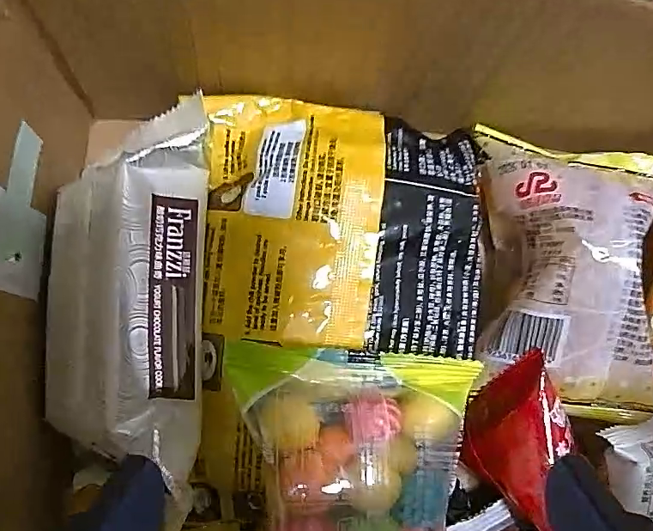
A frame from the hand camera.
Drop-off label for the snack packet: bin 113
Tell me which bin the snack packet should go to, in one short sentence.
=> The snack packet should go to bin 113.
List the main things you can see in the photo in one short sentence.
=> A cardboard box holds a white Franzzi pack, a yellow and black packet, a clear bag of colorful round candies, a pale packet with a barcode and a shiny red packet.
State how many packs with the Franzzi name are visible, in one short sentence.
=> There is one pack with the Franzzi name.
If I drew a straight line from the white Franzzi pack at column 134, row 296 to the open cardboard box at column 350, row 10, how long would it be, in millimetres? A rough figure will do.
=> 91 millimeters
Determine the additional camera distance of the surface at column 543, row 104 over the white Franzzi pack at column 134, row 296. [millimetres] A rough figure will do.
=> 33 millimeters
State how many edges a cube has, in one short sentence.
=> A cube has twelve edges.
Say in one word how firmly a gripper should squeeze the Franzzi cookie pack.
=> Gently
